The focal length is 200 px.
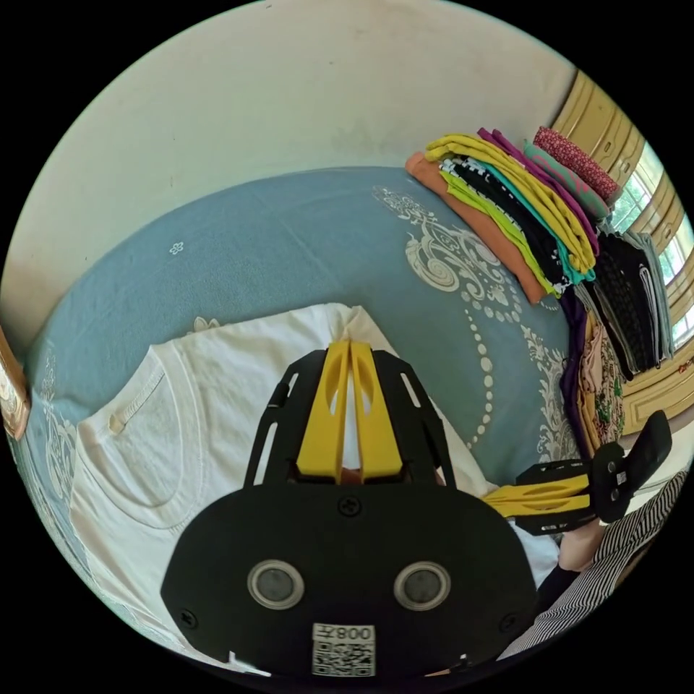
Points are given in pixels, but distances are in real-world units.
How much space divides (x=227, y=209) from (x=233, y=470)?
0.38 m

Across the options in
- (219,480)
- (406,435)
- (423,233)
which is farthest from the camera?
(423,233)

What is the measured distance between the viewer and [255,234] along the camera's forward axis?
9.66 inches

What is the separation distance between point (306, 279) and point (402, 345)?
0.14 m

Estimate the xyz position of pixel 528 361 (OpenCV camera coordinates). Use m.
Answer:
(0.303, 0.014, 0.265)

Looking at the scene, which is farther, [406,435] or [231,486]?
[231,486]

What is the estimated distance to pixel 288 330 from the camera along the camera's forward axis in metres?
0.20

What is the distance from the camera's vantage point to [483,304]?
28.4 cm

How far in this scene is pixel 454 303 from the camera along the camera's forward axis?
0.886ft

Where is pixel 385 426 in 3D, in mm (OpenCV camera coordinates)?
(14, 28, 75)

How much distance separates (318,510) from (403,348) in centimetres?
20.2

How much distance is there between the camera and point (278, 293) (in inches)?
8.71

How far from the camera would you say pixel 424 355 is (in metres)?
0.23

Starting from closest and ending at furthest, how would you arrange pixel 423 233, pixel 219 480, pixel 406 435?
pixel 406 435, pixel 219 480, pixel 423 233

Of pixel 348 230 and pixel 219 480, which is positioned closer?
pixel 219 480

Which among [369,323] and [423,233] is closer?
[369,323]

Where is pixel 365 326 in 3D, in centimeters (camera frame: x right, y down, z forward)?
(1.7, -2.9, 21.6)

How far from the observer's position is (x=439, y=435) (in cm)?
7.1

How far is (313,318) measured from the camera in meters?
0.21

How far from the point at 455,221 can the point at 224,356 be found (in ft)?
1.66

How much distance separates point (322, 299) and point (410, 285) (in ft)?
0.41

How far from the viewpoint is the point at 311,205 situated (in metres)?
0.29

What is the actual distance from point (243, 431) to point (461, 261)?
1.350 ft
